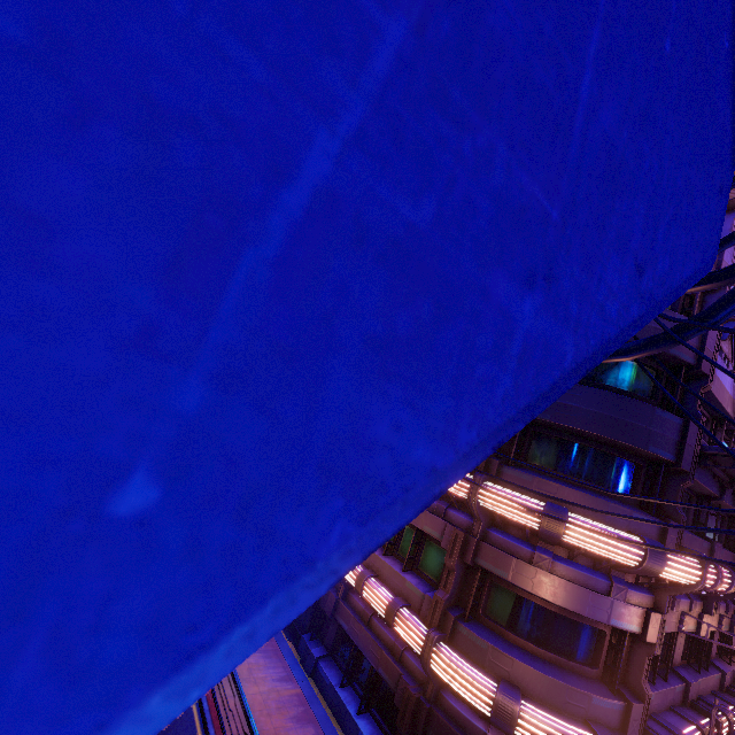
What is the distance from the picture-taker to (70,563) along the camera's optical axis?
1.44 ft

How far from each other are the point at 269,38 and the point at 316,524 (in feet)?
2.46

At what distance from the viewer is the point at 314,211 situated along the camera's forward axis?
0.59m

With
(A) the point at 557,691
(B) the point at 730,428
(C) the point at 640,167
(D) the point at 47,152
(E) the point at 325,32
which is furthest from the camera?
(B) the point at 730,428

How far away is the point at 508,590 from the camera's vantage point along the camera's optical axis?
428 inches

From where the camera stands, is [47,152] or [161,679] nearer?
[47,152]

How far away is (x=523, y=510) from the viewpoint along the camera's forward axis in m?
10.2

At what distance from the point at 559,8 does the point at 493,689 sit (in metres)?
12.6

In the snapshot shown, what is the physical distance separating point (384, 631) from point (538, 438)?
860 centimetres

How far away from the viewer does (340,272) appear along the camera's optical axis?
0.62 m

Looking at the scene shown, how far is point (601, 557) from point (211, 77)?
41.1 ft

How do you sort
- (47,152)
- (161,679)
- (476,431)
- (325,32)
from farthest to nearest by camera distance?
(476,431), (325,32), (161,679), (47,152)

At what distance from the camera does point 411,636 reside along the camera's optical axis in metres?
11.1

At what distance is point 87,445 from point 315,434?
0.30 m

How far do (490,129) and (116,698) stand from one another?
1170 millimetres

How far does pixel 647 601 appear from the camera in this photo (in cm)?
1013

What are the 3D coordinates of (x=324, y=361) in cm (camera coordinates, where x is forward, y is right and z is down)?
(61, -7, -1)

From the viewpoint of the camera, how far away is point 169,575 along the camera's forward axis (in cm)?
50

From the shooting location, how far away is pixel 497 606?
1091 cm

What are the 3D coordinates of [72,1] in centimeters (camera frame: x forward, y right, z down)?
(41, -33, -41)

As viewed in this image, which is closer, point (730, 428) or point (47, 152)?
point (47, 152)

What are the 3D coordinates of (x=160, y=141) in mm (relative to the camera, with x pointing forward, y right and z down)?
(466, -263, -286)

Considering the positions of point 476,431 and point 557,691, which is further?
point 557,691
